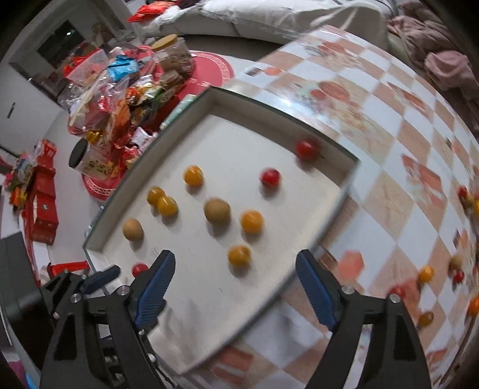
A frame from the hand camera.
Operator: From the brown fruit @ (217, 208), is the tray @ (228, 134) down or up in the frame?
1. up 2. down
Robot: 1
Operator: Using the wrist camera's axes, express the position of the brown fruit @ (217, 208) relative to the red tomato @ (270, 177) as left/right, up/down and forward/back distances.
1. right: 5.1 cm / down: 3.0 cm / back: 0.6 cm 2. left: 5.1 cm / up: 3.0 cm / back: 0.6 cm 3. left: 5.1 cm / down: 3.0 cm / back: 0.6 cm 4. right: 5.1 cm / up: 3.0 cm / back: 0.6 cm
Robot: 3
Operator: Hey, quick question: would the brown fruit @ (217, 208) be too wide for the gripper if the fingers open to 6 cm?
1. No 2. Yes
Robot: 1
Operator: Is the red tomato @ (270, 177) narrower than 4.2 cm or not?
1. No 2. Yes
Robot: 2
